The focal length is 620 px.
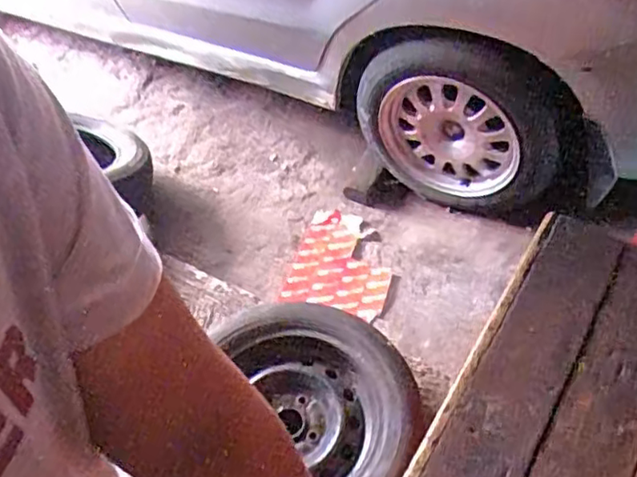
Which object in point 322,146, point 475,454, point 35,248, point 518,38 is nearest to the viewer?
point 35,248

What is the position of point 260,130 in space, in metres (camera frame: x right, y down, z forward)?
(-0.196, -0.364, 2.095)

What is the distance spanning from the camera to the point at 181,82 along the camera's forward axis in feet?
7.208

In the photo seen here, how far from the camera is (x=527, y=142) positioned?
5.205 feet

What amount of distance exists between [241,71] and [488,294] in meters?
0.987

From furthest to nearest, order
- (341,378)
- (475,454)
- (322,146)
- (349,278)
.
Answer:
(322,146), (349,278), (341,378), (475,454)

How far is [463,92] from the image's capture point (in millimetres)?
1516

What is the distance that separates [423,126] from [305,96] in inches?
15.94

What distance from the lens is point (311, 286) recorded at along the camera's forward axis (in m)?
1.674

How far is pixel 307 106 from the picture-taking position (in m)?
1.941

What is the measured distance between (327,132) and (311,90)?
0.156 metres

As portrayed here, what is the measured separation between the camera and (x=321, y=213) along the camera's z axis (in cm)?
182.5

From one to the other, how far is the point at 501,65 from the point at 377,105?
1.393 feet

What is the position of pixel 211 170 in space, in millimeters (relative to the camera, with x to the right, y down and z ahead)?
(-346, -221, 2012)

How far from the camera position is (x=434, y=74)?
152.5 cm

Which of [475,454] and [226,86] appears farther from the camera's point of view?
[226,86]

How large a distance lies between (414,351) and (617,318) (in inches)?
29.07

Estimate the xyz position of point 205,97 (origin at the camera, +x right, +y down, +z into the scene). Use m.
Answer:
(-0.393, -0.492, 2.174)

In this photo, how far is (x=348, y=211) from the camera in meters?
1.832

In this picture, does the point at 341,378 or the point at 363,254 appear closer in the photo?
the point at 341,378

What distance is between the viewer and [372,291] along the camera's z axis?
1673mm

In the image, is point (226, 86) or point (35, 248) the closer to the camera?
point (35, 248)

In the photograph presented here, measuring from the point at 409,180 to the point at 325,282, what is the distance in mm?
409
